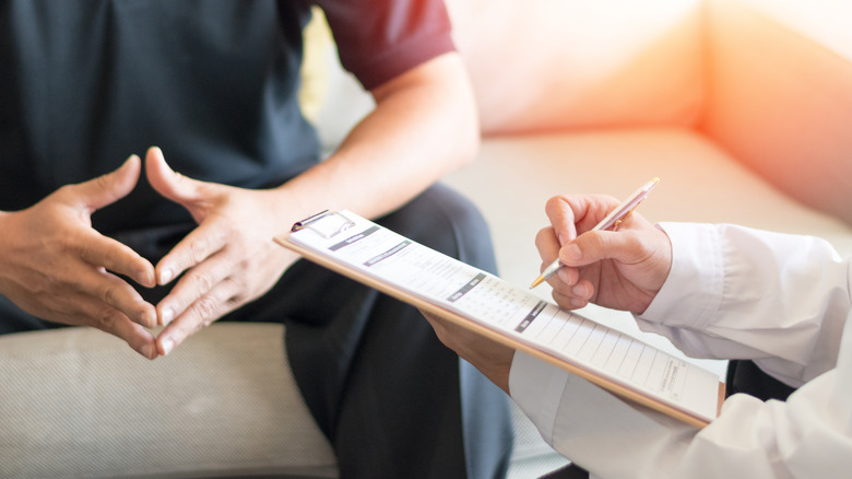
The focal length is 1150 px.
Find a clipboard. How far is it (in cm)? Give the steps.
Location: (409, 257)
Endpoints: (294, 224), (720, 408)
Span in the image = √((720 - 294)² + (408 - 224)²) = 464 px
Physical span ≈ 28.5 cm
Depth = focal length × physical span / span in the image = 1150 × 28.5 / 464 = 70.6 cm
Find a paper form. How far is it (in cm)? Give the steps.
Location: (512, 311)
Endpoints: (309, 225), (716, 399)
Span in the image = √((716 - 309)² + (399 - 225)²) = 443 px
Physical span ≈ 27.4 cm
Depth = focal length × physical span / span in the image = 1150 × 27.4 / 443 = 71.1 cm
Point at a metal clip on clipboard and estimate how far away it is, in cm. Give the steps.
Location: (326, 223)
Endpoints: (293, 225), (354, 222)
Span in the image = √((354 - 293)² + (225 - 222)²) = 61 px
Physical span ≈ 3.9 cm
Depth = focal length × physical span / span in the image = 1150 × 3.9 / 61 = 73.5 cm
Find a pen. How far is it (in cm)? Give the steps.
Location: (605, 223)
Endpoints: (530, 288), (659, 178)
Span in the image = √((659 - 530)² + (288 - 178)²) = 170 px
Physical span ≈ 11.2 cm
Depth = focal length × physical span / span in the image = 1150 × 11.2 / 170 = 75.8 cm
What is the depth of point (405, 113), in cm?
98.8
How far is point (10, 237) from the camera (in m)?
0.862
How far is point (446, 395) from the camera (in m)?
0.886
